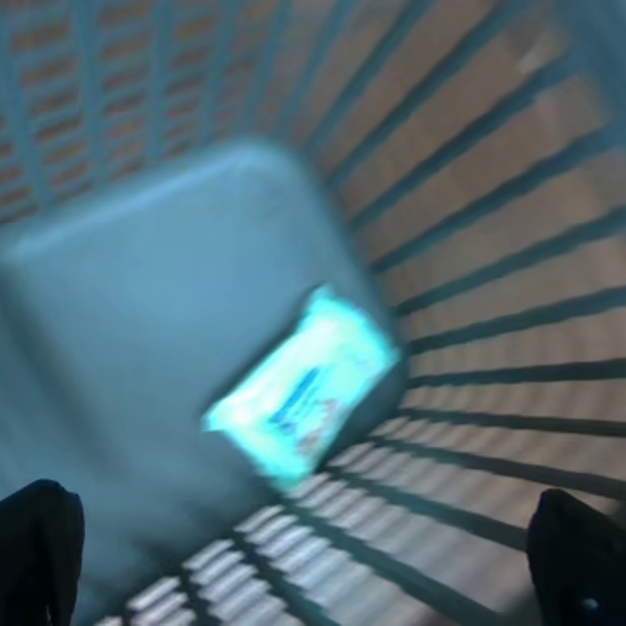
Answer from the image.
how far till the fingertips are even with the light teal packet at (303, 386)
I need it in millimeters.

About 243 millimeters

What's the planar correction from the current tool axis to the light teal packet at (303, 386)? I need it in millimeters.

Right by 1 millimeter; down by 134 millimeters

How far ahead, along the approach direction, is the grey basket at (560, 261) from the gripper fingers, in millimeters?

About 187 millimeters

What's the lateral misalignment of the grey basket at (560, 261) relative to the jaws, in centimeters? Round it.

Right by 13 centimeters

